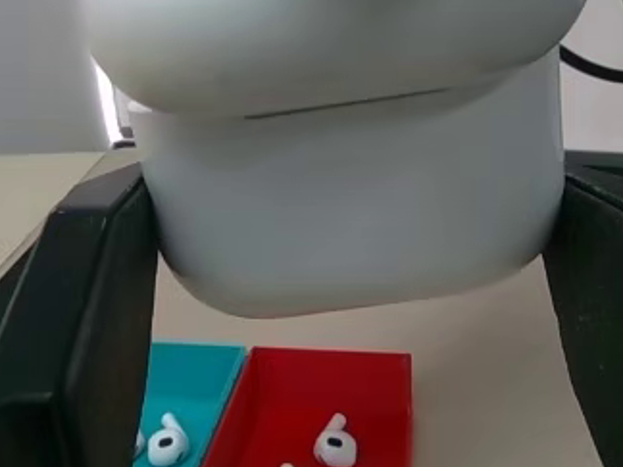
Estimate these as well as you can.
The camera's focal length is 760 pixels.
**Question:** Estimate the distance that separates the white case at pixel (333, 137) and point (564, 166). Measure in millimetres. Just the number.
**Answer:** 29

**Question:** Point (472, 206) vs point (10, 316): is the first one nearer the camera?
**Answer:** no

**Question:** How far is point (564, 166) from me, looking through this camera? Measure in millimetres. Just the number.
**Answer:** 92

**Question:** Work out how far the white case at pixel (333, 137) is from the camera's viewpoint. Measure in millimetres. Just the number.
**Answer:** 82

**Question:** is the camera less than 36 millimeters away from point (620, 254)
**Answer:** no

**Question:** Could you work out the distance between point (502, 214) and point (10, 316)? Measure in millimetres. Just the number.
**Answer:** 53

**Question:** At what distance from the camera does point (502, 214) appear? Measure in millimetres. Just the number.
**Answer:** 87

**Question:** How much distance separates the camera from point (435, 29)? Measure in millimetres. Just the number.
**Answer:** 71

